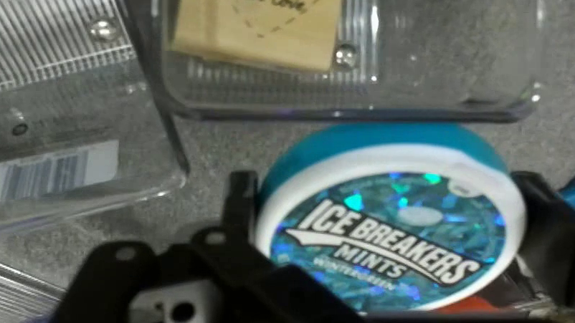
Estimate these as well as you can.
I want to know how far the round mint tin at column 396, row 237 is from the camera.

Somewhere near 14.7 centimeters.

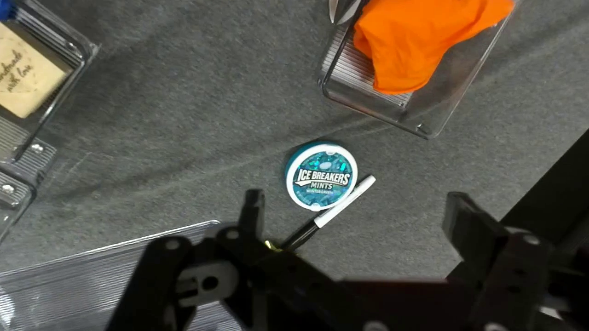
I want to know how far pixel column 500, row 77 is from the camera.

Somewhere near 37.3 centimeters.

